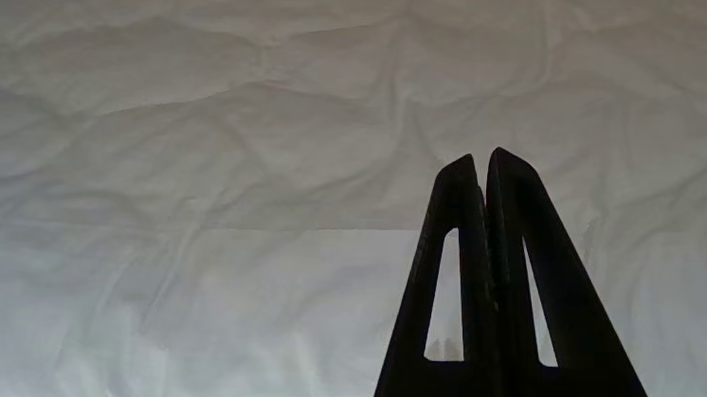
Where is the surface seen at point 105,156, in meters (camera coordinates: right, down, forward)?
(-0.207, -0.035, 0.548)

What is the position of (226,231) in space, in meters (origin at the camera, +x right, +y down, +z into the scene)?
(-0.090, 0.024, 0.463)

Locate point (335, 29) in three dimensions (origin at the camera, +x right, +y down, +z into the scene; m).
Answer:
(-0.017, -0.185, 0.683)

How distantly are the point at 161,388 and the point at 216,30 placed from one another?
0.431 m

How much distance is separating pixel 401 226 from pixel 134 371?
19.7 cm

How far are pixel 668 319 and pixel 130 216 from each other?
15.43 inches

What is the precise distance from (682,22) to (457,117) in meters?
0.309

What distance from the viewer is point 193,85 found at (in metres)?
0.623

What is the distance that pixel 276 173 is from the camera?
505 mm

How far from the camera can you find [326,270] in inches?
16.71

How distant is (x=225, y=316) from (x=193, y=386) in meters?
0.046

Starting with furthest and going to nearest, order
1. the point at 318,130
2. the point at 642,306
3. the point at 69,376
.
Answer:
the point at 318,130
the point at 69,376
the point at 642,306

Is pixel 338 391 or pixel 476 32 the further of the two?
pixel 476 32

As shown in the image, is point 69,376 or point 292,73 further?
point 292,73

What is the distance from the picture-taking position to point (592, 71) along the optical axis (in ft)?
1.896

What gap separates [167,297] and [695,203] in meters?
0.385

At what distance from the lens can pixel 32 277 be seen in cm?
45.7

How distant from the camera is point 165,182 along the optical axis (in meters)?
0.512

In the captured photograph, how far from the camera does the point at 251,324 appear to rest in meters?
0.409

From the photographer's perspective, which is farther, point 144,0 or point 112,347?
point 144,0

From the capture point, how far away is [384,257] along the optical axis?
1.392 ft

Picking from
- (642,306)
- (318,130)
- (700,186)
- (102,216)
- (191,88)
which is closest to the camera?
(642,306)

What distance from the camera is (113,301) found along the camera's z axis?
0.435 m
